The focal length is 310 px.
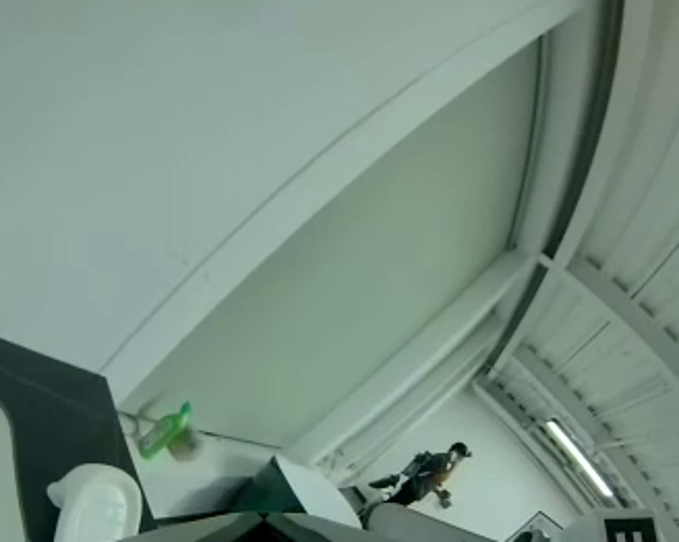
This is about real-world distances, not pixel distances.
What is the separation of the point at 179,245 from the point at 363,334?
3.857 feet

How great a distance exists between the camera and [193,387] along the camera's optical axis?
0.890 meters

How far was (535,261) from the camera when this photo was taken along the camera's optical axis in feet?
7.184

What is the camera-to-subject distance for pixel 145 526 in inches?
9.82

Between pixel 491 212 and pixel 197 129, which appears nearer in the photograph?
pixel 197 129

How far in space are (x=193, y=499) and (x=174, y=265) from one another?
1.120 metres

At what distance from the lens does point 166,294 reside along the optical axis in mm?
458

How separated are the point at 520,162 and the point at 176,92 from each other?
1688mm

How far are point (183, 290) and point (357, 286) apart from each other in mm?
799

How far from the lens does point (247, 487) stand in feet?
3.616

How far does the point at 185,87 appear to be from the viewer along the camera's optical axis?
0.341 metres

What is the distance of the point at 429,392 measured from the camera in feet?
9.363

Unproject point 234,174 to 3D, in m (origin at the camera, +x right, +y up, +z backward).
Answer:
(-0.145, 0.146, -0.450)

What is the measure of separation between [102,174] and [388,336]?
1584 mm

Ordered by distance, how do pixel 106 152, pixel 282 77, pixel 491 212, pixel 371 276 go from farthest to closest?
pixel 491 212 → pixel 371 276 → pixel 282 77 → pixel 106 152

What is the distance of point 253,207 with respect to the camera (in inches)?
19.72

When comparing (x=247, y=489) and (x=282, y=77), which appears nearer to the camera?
(x=282, y=77)

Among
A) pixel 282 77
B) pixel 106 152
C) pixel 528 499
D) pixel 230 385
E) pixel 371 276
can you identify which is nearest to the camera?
pixel 106 152

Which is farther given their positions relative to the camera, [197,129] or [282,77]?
[282,77]

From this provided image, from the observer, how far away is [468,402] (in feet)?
13.824

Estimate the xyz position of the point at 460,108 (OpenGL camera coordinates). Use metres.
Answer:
(0.396, 0.527, -1.021)

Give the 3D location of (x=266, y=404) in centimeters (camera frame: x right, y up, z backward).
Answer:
(-31.7, -59.5, -128.5)

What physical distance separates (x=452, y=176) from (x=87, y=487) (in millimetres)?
1343
